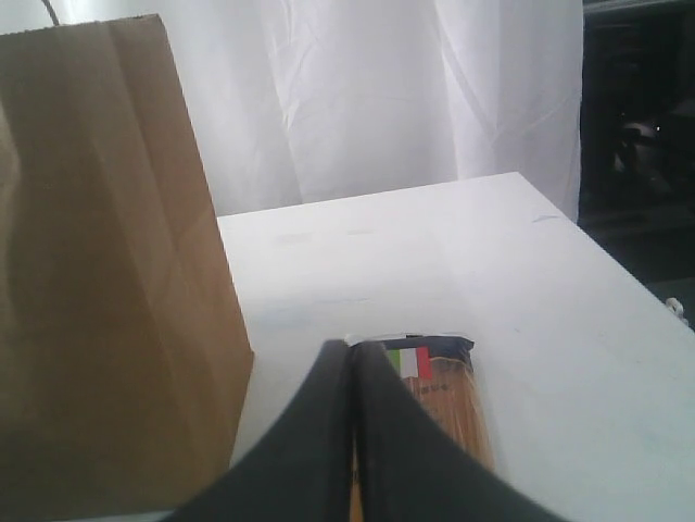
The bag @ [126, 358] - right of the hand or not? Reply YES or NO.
NO
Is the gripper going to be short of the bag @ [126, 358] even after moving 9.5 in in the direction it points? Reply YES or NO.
NO
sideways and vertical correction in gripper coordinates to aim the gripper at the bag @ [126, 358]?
left by 4.2 in, then down by 2.9 in
